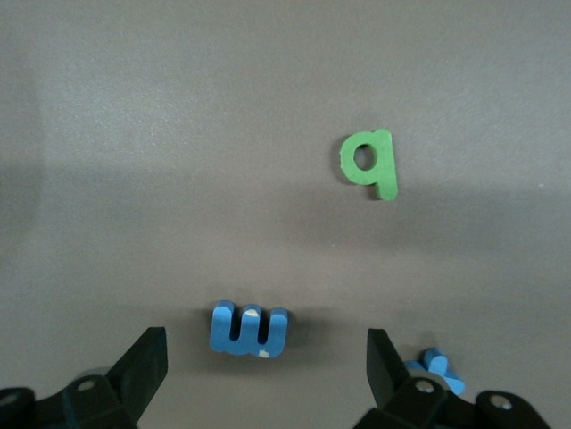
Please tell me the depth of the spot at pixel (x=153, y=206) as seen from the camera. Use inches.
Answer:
6.5 inches
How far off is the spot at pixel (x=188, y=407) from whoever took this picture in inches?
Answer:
7.1 inches
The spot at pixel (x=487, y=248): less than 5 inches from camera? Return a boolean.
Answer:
false
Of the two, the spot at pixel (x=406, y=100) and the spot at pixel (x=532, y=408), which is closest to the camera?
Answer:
the spot at pixel (x=532, y=408)
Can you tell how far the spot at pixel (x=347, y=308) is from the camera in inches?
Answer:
6.8 inches
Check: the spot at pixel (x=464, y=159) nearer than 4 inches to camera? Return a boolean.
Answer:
false
